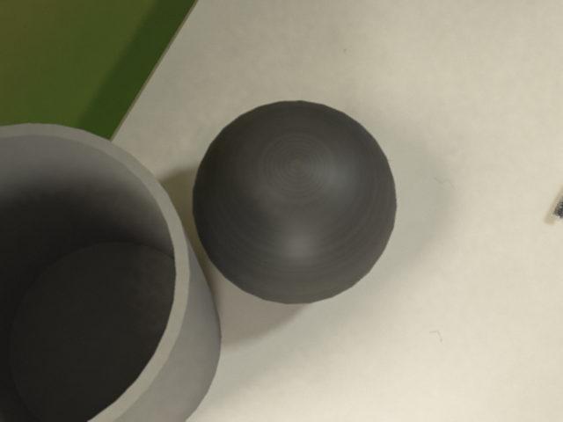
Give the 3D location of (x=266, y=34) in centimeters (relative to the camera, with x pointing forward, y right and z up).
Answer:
(29.6, -0.6, 7.2)

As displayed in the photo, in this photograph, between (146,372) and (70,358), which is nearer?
(146,372)

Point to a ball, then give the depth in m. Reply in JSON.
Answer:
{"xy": [294, 202], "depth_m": 0.206}

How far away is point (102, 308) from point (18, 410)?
0.142ft

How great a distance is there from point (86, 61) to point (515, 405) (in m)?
0.231

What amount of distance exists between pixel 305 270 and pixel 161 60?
0.125 metres

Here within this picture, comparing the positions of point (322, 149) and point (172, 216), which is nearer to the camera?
point (172, 216)

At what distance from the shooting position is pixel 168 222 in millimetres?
166

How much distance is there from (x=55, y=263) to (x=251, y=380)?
8.2 centimetres

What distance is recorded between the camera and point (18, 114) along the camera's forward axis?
0.296 m

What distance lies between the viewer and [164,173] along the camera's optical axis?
0.910 ft

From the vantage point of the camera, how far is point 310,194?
20.6 centimetres

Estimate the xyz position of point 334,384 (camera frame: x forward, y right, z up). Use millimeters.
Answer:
(254, 19, -61)

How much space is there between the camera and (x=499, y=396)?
253 millimetres

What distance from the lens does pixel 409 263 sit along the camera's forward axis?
267 mm

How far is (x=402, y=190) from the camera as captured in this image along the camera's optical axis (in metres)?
0.276

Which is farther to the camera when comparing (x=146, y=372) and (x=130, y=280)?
(x=130, y=280)

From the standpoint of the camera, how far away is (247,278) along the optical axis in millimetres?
220
